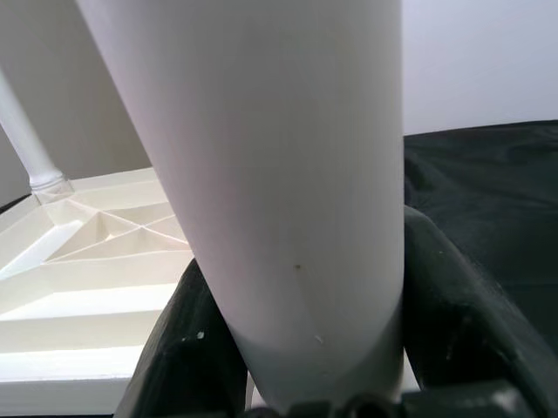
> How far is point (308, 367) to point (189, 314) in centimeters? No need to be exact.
They're about 2 centimetres apart.
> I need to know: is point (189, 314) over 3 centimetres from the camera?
Yep.
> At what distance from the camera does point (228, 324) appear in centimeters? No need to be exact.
Roughly 6 centimetres.
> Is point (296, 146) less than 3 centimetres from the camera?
Nope.
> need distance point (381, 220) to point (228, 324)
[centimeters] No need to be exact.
Roughly 3 centimetres in a straight line.
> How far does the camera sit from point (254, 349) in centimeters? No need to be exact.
Estimated at 6 centimetres.
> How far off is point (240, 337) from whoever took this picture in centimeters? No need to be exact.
Looks like 6 centimetres.
